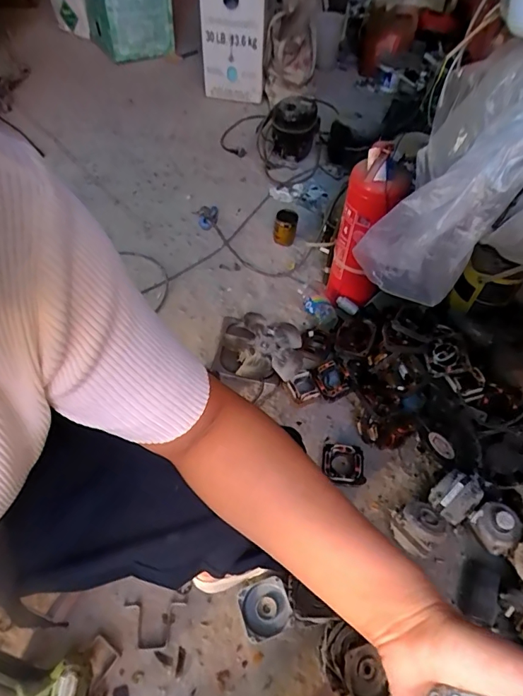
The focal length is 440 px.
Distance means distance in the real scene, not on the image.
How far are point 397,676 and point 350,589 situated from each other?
5.2cm

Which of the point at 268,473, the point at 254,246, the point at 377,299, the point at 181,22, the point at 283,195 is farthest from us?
the point at 181,22

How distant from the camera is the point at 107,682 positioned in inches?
26.42

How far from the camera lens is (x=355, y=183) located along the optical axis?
922mm

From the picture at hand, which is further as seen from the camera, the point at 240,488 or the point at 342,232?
the point at 342,232

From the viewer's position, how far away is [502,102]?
524mm

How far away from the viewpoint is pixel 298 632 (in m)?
0.737

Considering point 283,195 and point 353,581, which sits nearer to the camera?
point 353,581

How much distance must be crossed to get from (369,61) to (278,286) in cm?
136.1

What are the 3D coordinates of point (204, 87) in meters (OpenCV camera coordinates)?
(-0.231, -1.061, 1.792)

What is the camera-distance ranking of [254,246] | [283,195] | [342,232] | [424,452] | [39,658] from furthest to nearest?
1. [283,195]
2. [254,246]
3. [342,232]
4. [424,452]
5. [39,658]

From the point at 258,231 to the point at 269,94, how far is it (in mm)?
735

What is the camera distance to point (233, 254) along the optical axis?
1.272 metres

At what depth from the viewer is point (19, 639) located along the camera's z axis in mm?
707

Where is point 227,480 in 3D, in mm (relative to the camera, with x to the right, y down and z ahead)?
(-25, 100, 332)

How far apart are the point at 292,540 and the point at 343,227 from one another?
2.719 ft

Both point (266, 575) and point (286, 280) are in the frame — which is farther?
point (286, 280)

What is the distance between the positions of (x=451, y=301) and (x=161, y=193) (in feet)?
3.040

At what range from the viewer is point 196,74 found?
75.49 inches

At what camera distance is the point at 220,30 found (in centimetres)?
155.1

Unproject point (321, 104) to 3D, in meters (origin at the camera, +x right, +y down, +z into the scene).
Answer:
(0.205, -0.839, 1.517)

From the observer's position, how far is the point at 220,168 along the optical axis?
1.502 meters

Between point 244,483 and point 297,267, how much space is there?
100.6cm
